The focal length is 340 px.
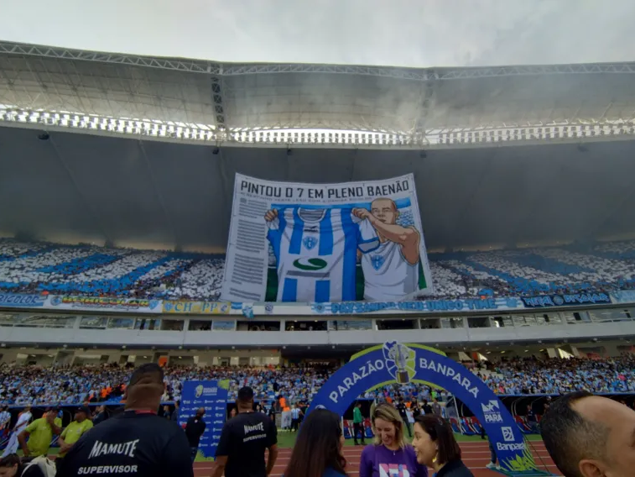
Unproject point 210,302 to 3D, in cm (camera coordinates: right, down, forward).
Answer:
(-788, 470, 2462)

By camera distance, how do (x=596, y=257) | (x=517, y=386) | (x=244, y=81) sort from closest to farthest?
1. (x=517, y=386)
2. (x=244, y=81)
3. (x=596, y=257)

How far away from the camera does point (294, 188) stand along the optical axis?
1024cm

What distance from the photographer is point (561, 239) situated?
33686 mm

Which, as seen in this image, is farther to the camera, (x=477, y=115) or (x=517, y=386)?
(x=477, y=115)

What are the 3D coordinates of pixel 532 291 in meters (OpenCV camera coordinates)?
(16.42, 4.07, 25.68)

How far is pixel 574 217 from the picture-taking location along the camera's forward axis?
102 ft

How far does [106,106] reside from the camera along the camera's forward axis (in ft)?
81.8

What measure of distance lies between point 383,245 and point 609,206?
3145 centimetres

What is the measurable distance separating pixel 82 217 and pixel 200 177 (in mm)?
11537

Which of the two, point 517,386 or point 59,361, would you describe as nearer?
point 517,386

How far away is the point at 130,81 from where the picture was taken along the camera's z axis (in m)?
23.2

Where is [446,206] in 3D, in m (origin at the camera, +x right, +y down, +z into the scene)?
(11.28, -2.83, 29.33)

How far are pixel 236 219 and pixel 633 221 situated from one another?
3745 centimetres

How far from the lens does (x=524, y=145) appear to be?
2442 cm

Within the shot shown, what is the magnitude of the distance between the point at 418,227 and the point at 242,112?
20139 millimetres

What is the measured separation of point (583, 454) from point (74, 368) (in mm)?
29603

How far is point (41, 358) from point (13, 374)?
17.9 feet

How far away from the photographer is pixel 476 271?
30.0m

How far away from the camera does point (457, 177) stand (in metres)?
26.9

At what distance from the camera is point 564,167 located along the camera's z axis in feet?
86.4

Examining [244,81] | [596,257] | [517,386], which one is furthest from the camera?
[596,257]

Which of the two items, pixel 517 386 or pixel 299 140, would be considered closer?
pixel 517 386
